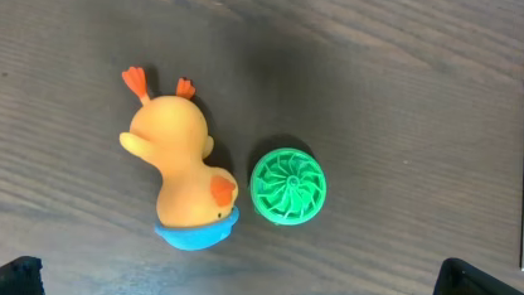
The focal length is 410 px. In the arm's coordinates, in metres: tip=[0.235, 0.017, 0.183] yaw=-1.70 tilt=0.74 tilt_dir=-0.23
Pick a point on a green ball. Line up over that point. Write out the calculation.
Green ball: pixel (287, 179)
Going straight down, the gripper lands at: (203, 263)
Offset right in the picture: about 0.052 m
Offset up in the picture: about 0.054 m
Picture right, in the arm's axes = (cos(yaw), sin(yaw)) = (cos(-1.70), sin(-1.70)) = (-0.129, -0.992)
Picture up, in the arm's axes = (-sin(yaw), cos(yaw)) = (0.992, -0.129)
Move = offset right * picture right + offset up * picture up = 0.052 * (-0.129, -0.992) + 0.054 * (0.992, -0.129) = (0.047, -0.059) m
New position = tip + move = (0.235, 0.017) + (0.047, -0.059) = (0.282, -0.042) m
Length of the move = sqrt(0.047^2 + (-0.059)^2) = 0.075 m
Already lined up (within 0.02 m)? 0.075 >= 0.02, so no
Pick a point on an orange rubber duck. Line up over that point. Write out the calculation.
Orange rubber duck: pixel (168, 139)
Going straight down, the gripper lands at: (203, 263)
Offset right in the picture: about -0.026 m
Offset up in the picture: about 0.075 m
Picture right, in the arm's axes = (cos(yaw), sin(yaw)) = (cos(-1.70), sin(-1.70)) = (-0.129, -0.992)
Picture up, in the arm's axes = (-sin(yaw), cos(yaw)) = (0.992, -0.129)
Move = offset right * picture right + offset up * picture up = -0.026 * (-0.129, -0.992) + 0.075 * (0.992, -0.129) = (0.078, 0.016) m
New position = tip + move = (0.235, 0.017) + (0.078, 0.016) = (0.313, 0.033) m
Length of the move = sqrt(0.078^2 + 0.016^2) = 0.080 m
Already lined up (within 0.02 m)? 0.080 >= 0.02, so no
